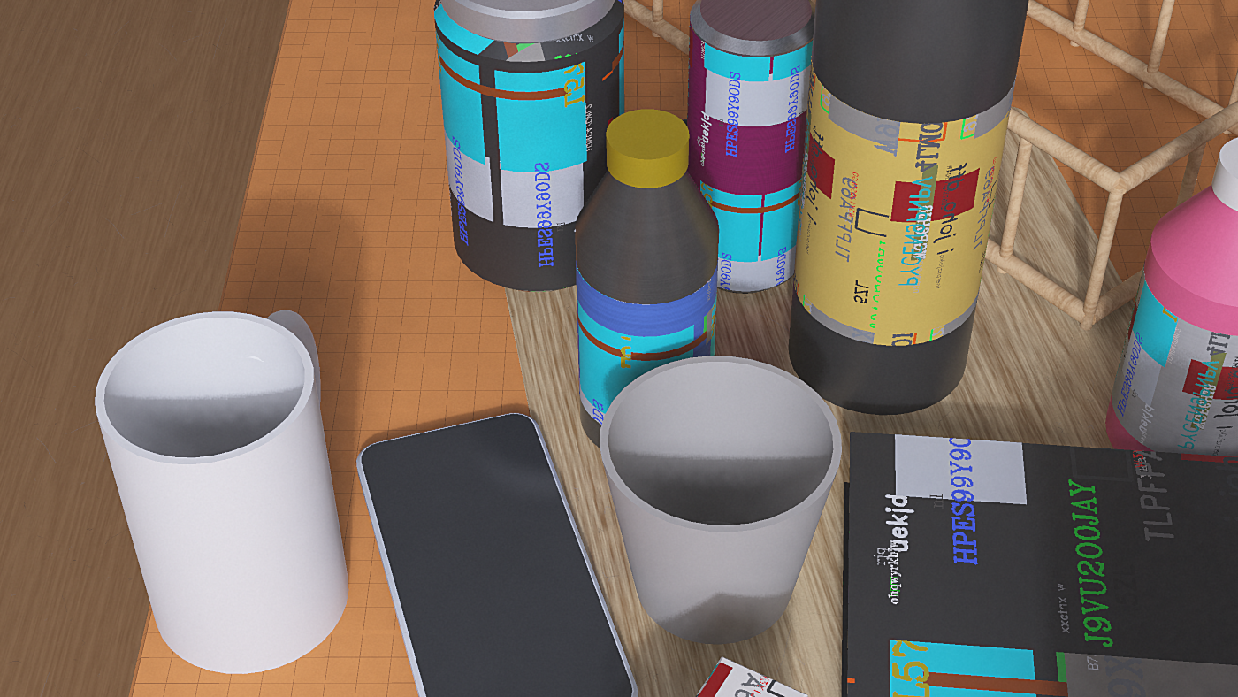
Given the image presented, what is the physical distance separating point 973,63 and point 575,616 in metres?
0.246

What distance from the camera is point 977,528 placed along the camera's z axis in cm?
69.0

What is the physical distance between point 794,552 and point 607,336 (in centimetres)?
11.6

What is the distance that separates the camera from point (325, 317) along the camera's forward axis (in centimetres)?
82.0

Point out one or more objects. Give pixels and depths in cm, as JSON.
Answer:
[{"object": "can", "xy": [750, 131], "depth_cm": 76.1}, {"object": "bottle", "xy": [642, 263], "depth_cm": 68.4}]

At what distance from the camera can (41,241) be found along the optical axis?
193.3 centimetres

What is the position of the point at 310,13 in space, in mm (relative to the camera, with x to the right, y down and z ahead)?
(-164, -178, 991)

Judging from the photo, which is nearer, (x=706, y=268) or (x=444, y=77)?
(x=706, y=268)

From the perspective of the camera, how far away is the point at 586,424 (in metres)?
0.761

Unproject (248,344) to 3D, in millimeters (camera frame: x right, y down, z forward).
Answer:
(-131, -1, 662)

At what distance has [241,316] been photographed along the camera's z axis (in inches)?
25.77

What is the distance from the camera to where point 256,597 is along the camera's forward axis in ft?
2.148

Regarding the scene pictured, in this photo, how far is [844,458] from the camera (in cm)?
75.6

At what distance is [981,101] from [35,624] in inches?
45.01

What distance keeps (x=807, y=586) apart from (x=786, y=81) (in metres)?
0.201

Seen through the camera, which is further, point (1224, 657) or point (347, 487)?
point (347, 487)

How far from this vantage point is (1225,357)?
69.4 centimetres
